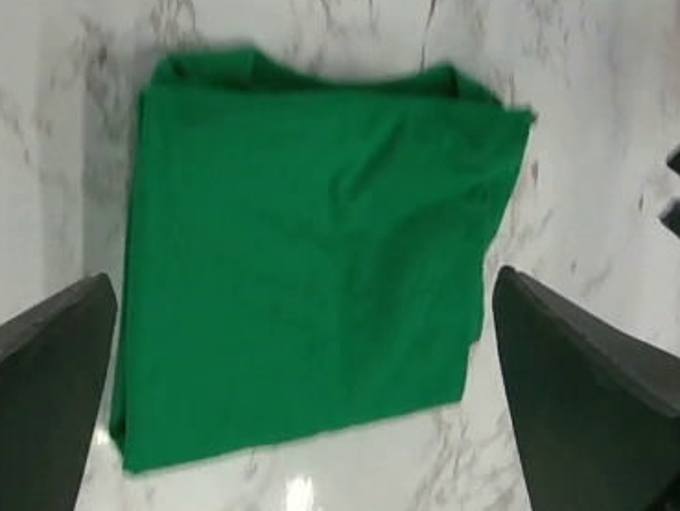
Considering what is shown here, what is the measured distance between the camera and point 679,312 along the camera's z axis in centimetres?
65.0

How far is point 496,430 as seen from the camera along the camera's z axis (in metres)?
0.56

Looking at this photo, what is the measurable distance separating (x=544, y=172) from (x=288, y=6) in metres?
0.23

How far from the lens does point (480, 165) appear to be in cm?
41.1

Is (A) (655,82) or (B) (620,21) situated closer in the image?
(B) (620,21)

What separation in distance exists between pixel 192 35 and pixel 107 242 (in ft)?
0.35

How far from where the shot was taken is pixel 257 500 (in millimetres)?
452

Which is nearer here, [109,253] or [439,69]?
[109,253]

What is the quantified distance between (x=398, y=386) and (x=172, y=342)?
0.15 metres

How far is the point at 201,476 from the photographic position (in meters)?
0.42

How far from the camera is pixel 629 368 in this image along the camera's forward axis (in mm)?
95

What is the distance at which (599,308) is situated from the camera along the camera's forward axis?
58.2 cm

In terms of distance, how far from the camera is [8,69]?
293 millimetres

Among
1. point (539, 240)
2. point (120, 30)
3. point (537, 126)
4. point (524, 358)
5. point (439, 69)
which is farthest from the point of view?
point (539, 240)

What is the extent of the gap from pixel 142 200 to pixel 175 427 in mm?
121

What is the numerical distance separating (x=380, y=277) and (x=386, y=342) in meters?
0.04

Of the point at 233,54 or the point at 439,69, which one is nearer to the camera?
the point at 233,54

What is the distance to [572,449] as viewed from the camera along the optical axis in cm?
10.8

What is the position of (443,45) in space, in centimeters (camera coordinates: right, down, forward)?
(6.0, -12.2, 41.4)

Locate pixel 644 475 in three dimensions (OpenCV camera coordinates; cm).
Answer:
(3.5, 2.5, 8.6)

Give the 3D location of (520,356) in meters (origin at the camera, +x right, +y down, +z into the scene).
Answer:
(0.032, 0.018, 0.133)

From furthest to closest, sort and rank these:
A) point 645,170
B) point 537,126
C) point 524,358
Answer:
point 645,170
point 537,126
point 524,358
